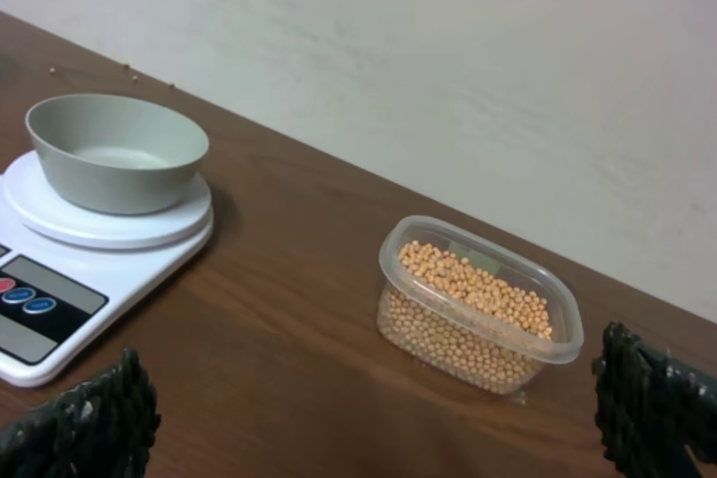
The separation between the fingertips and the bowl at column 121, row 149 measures 36.0 centimetres.
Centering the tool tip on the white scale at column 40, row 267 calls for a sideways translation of 20.1 centimetres to the left.
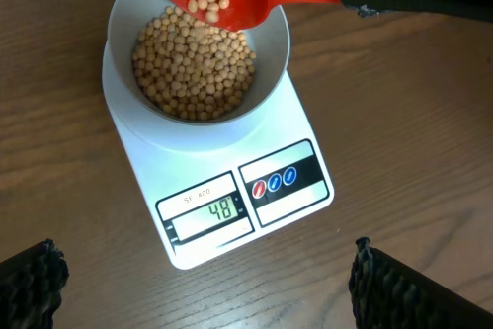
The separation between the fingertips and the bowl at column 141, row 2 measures 19.6 centimetres.
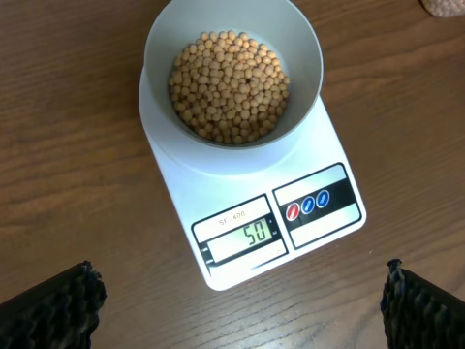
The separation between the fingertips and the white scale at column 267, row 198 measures 17.1 centimetres.
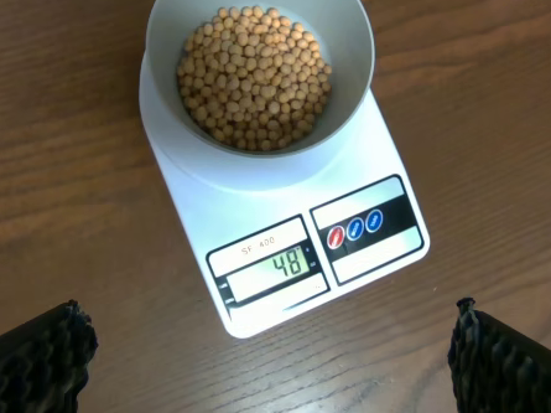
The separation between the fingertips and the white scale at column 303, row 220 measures 17.1 centimetres.
